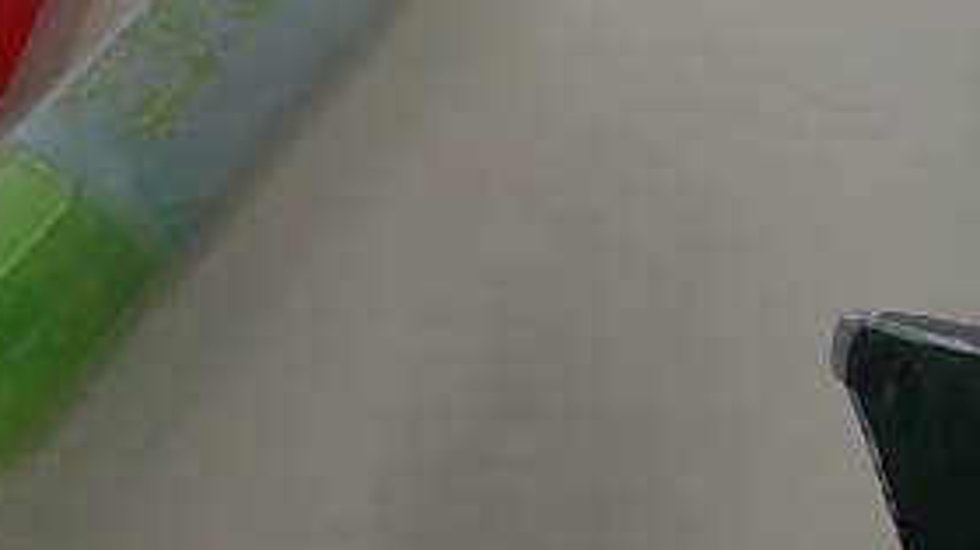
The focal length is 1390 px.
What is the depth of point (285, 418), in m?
0.156
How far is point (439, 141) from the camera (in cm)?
17.1
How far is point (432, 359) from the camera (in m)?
0.155
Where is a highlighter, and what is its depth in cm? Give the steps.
Location: (43, 250)
Opposite edges: (106, 45), (239, 169)
Size in pixels = sqrt((239 - 106)^2 + (169 - 45)^2) = 182 px
Physical size: about 2.2 cm
Distance = focal length * physical size / size in pixels = 1390 * 2.2 / 182 = 16.8 cm
